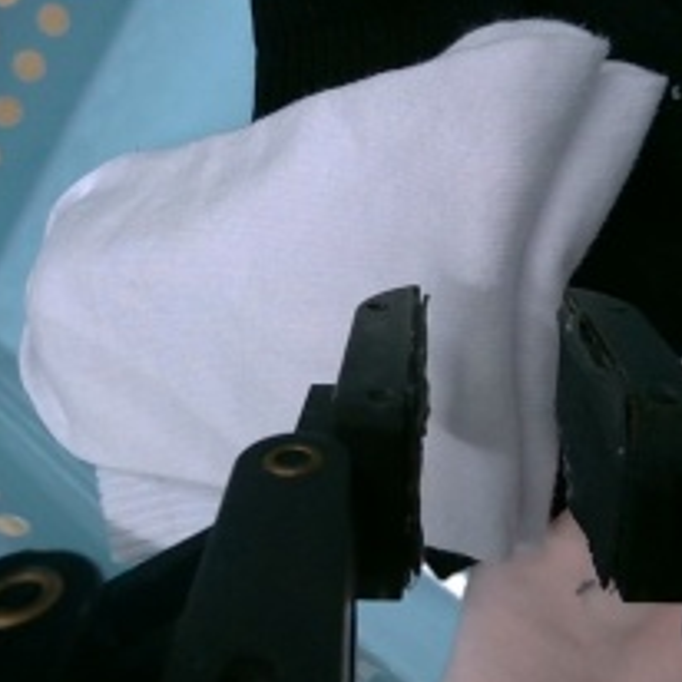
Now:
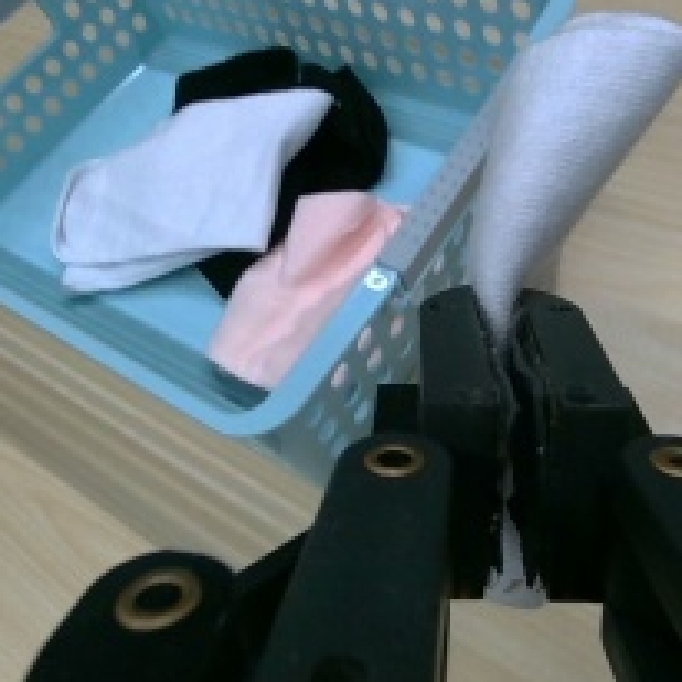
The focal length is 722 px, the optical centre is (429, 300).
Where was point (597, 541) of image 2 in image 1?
on the gripper
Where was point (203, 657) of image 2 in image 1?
on the gripper
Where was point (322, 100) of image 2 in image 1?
[651, 107]
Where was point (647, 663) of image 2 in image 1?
on the gripper
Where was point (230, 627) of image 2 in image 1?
on the gripper
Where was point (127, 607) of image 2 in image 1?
on the gripper
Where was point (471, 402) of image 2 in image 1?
on the gripper
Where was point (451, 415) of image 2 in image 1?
on the gripper
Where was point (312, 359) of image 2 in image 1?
out of view
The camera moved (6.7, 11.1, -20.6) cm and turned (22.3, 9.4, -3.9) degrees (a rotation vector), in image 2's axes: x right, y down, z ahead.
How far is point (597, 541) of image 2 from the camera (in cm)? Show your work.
In image 1: it moves with the camera, so can't triangulate
Estimated depth ≈ 7.9 cm
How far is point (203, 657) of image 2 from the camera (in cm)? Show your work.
In image 1: it moves with the camera, so can't triangulate
Estimated depth ≈ 5.1 cm
